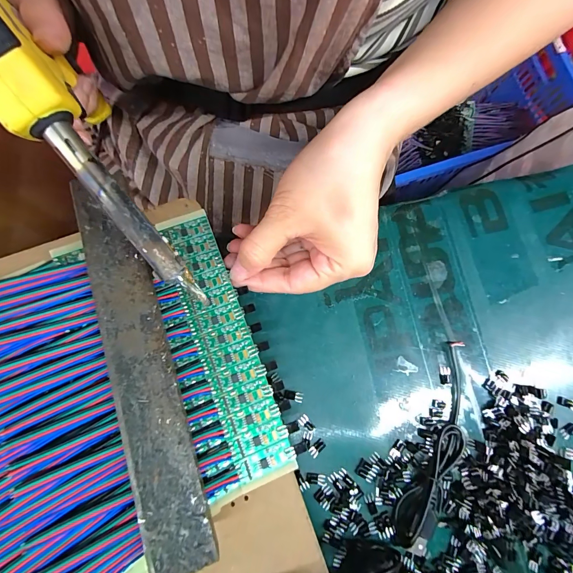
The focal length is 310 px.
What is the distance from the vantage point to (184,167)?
254 millimetres

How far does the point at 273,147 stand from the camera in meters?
0.26

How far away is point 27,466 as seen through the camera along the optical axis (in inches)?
5.99

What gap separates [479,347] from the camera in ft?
0.74

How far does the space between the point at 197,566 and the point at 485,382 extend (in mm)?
204

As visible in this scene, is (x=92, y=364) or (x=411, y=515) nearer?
(x=92, y=364)

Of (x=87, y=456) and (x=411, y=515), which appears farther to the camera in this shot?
(x=411, y=515)

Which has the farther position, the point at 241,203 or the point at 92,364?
the point at 241,203

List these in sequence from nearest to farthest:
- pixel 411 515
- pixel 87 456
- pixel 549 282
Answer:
pixel 87 456, pixel 411 515, pixel 549 282

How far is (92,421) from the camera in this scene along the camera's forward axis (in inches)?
6.50

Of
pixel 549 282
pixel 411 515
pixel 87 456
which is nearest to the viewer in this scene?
pixel 87 456

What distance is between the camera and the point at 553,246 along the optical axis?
0.24 metres

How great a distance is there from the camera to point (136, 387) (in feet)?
0.53

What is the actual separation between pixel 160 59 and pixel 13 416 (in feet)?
0.68

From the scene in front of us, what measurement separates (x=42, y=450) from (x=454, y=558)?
250mm

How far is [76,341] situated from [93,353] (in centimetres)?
1.2

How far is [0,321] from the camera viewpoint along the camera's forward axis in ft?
0.54

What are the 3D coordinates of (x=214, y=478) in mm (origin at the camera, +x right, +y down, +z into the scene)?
(-40, 104, 173)

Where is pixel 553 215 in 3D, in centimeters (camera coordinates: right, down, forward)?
(20.4, -5.4, 24.2)

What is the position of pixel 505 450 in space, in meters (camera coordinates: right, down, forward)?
(0.142, 0.106, 0.210)

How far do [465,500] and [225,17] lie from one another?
1.065ft

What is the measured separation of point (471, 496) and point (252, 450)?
148 millimetres

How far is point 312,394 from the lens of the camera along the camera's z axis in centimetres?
21.9
